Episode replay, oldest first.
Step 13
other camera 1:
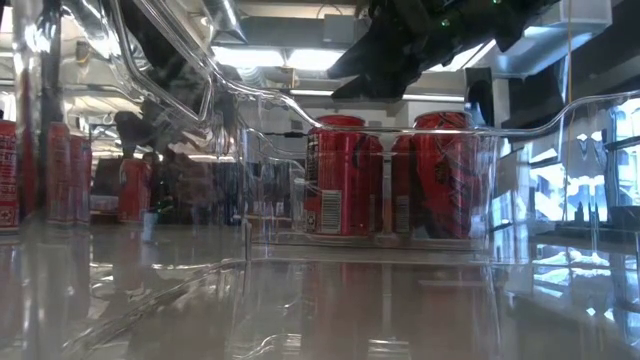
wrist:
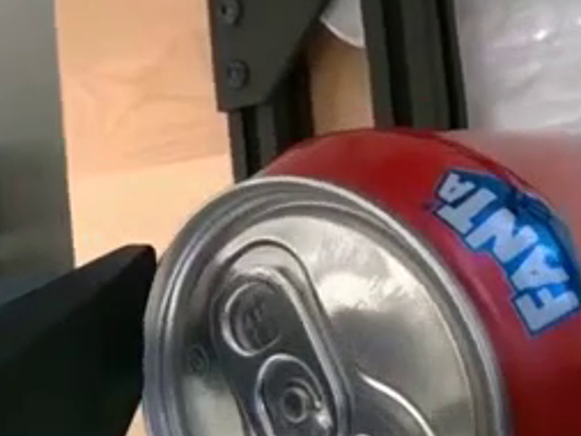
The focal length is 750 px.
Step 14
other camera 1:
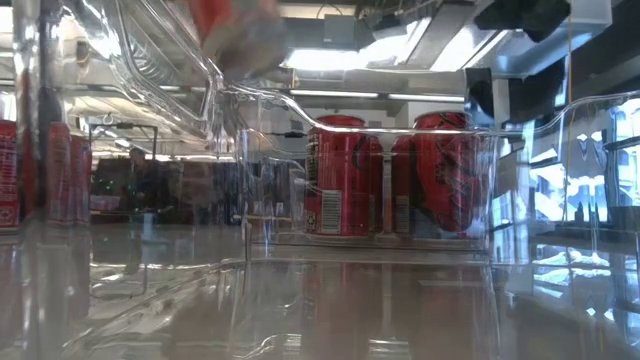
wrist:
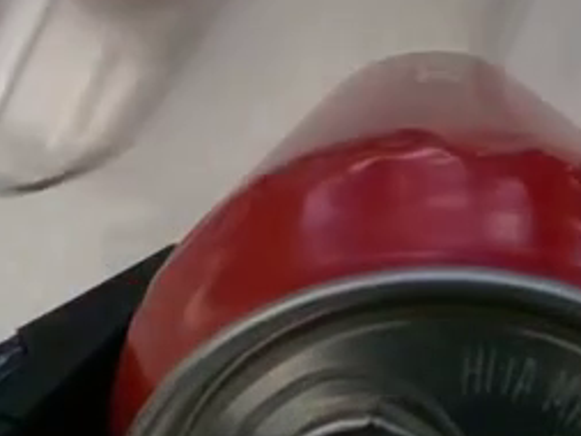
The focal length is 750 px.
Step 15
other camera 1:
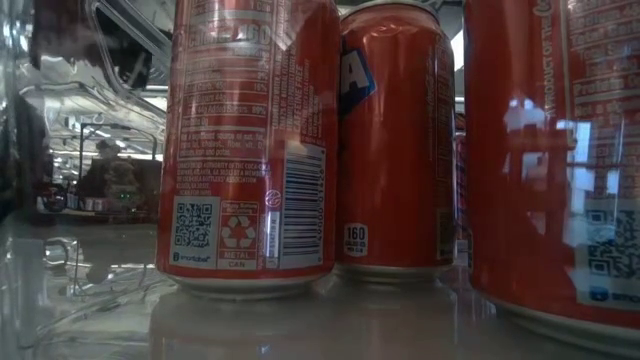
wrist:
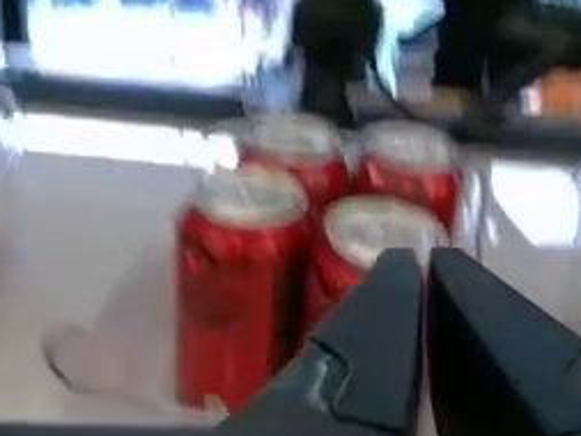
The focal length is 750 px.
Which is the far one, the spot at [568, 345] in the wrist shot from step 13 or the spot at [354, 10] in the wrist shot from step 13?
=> spot at [354, 10] in the wrist shot from step 13
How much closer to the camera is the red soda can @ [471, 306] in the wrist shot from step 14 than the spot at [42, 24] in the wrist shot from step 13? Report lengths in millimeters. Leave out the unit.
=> 1491
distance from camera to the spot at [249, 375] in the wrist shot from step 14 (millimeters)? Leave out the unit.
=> 66
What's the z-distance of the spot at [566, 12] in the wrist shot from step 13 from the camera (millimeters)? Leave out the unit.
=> 175
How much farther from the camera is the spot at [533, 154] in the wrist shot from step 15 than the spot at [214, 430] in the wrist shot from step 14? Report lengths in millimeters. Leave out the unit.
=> 680
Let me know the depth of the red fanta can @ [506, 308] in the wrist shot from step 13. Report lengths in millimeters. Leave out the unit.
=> 81
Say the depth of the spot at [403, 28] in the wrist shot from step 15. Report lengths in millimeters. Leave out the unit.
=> 1016
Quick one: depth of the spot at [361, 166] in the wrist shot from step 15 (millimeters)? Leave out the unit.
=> 400
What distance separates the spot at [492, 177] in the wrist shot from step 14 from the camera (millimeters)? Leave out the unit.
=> 68
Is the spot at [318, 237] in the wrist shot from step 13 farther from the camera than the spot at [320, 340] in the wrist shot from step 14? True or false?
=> true
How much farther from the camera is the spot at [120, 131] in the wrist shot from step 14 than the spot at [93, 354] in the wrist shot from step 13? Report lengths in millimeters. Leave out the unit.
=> 214
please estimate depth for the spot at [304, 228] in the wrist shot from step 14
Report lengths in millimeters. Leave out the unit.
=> 68
